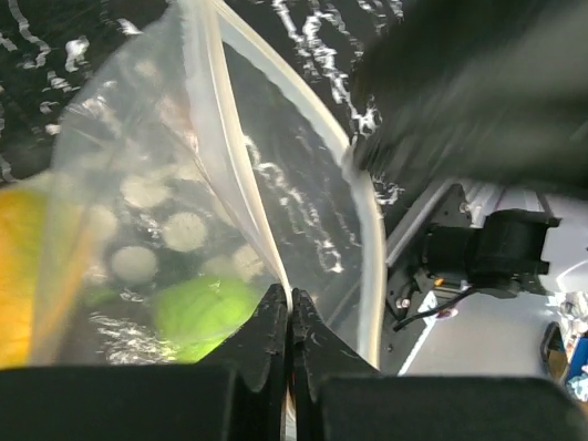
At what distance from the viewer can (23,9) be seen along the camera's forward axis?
27.0 cm

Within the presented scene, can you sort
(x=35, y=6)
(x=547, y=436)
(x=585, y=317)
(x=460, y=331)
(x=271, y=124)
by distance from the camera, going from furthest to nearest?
(x=585, y=317) > (x=460, y=331) > (x=271, y=124) > (x=35, y=6) > (x=547, y=436)

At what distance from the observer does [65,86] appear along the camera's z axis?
0.28m

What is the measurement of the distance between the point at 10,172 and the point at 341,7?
1.109 feet

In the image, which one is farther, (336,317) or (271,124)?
(336,317)

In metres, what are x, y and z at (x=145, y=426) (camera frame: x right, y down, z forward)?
(-0.011, 0.015, 0.031)

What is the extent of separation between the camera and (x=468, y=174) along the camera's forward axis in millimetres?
119

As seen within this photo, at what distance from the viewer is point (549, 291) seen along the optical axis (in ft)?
1.36

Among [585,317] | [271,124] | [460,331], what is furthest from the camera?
[585,317]

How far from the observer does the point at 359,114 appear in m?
0.46

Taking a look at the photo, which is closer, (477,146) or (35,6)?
(477,146)

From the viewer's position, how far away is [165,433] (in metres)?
0.03

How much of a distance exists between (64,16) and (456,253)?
421 mm

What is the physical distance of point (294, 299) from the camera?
0.424ft

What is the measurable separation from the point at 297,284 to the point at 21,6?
29.8cm

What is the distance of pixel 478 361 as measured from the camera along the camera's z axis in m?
0.63

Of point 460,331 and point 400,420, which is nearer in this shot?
point 400,420

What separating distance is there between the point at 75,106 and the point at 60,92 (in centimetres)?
1.2

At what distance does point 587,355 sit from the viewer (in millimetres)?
2853

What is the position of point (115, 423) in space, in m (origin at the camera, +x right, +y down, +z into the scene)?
(-0.013, 0.015, 0.031)

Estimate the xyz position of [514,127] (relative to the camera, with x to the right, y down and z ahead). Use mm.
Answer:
(56, -23, 109)

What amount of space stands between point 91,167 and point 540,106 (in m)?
0.28

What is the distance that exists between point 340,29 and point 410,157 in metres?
0.37
